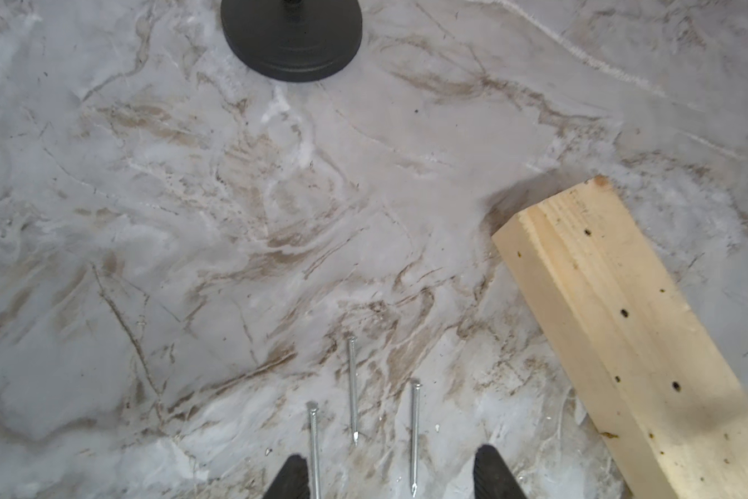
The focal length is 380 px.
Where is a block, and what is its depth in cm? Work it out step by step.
Location: (630, 352)
Edge pixels: (581, 400), (702, 325)
Apparent size = √((702 - 581)² + (400 - 325)²) = 142 px
Real size ≈ 8.6 cm
Distance from the camera = focal length · real size / apparent size = 380 · 8.6 / 142 = 23.0 cm
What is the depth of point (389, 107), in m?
0.301
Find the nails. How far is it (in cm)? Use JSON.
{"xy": [353, 386], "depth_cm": 23.1}
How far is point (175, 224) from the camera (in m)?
0.249
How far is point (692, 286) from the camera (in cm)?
28.9
